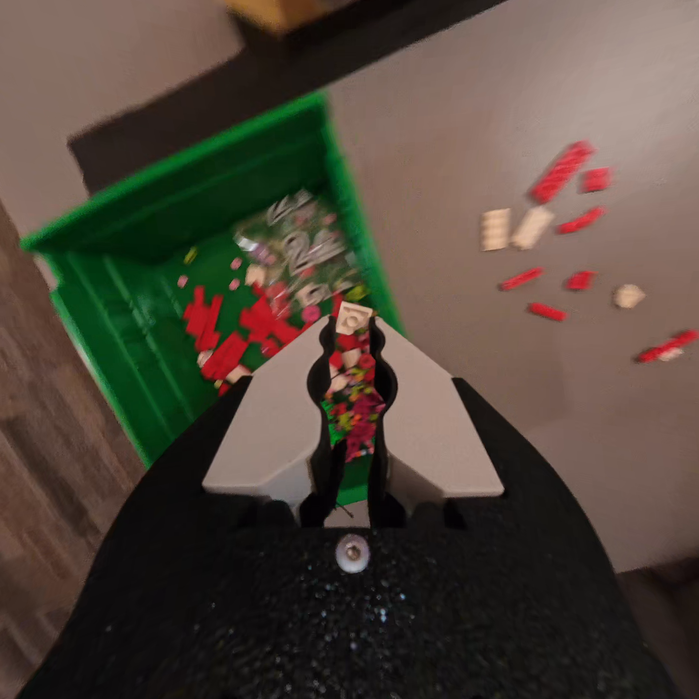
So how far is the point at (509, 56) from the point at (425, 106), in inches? Estimated: 2.8 in.
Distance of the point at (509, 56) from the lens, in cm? Estimated at 23.1 cm.
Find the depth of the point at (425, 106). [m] Approximately 0.242 m.
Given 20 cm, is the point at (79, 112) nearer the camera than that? no
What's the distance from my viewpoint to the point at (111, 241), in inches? 8.7 in or so.
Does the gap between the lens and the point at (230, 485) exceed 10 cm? no
